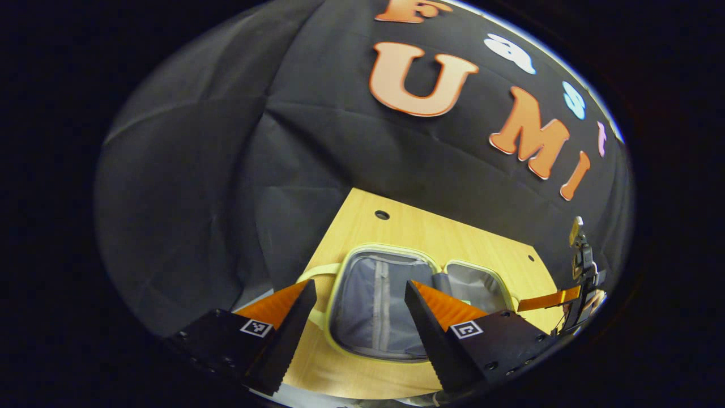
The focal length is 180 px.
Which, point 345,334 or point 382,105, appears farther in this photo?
point 382,105

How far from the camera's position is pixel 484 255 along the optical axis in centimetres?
58.3

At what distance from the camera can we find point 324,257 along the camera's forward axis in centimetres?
41.4

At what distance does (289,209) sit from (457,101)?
0.789 metres

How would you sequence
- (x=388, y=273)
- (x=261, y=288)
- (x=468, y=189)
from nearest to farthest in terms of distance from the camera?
(x=388, y=273), (x=468, y=189), (x=261, y=288)

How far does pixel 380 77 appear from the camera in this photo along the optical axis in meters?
0.427

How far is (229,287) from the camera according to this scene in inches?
25.09

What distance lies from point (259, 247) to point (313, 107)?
768 millimetres

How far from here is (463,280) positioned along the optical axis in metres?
0.428

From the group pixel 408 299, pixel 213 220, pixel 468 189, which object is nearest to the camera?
pixel 408 299

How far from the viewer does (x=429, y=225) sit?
69.0 centimetres

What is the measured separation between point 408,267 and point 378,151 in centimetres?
45.4

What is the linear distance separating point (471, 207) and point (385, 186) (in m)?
0.393

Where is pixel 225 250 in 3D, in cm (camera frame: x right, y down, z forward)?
(-56.6, 20.4, 57.5)

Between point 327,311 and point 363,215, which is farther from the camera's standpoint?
point 363,215

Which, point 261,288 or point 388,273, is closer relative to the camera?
point 388,273

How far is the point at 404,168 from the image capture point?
2.134 ft

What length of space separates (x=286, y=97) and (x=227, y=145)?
27.6 cm

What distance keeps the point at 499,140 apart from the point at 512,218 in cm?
44.5

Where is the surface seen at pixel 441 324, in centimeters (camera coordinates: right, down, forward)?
(4.5, 7.6, 7.5)

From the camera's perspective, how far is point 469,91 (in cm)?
38.5

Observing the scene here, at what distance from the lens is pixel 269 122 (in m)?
0.525

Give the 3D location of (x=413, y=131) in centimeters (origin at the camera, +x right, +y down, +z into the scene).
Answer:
(17.6, -29.1, 54.7)
